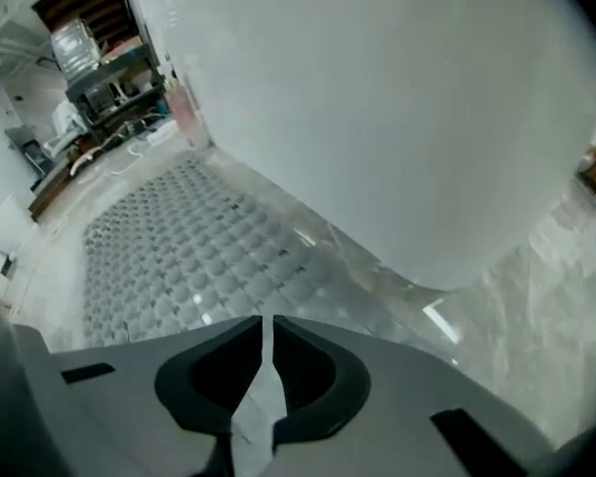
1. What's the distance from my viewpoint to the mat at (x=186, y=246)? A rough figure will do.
~8 inches
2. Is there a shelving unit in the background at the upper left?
Yes, there is a dark shelving unit with things on it at the upper left.
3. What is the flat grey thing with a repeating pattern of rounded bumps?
A textured mat
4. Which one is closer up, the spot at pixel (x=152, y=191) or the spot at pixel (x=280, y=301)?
the spot at pixel (x=280, y=301)
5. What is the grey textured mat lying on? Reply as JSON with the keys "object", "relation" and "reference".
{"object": "grey textured mat", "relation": "on", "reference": "floor"}
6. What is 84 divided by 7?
84 divided by 7 is 12.
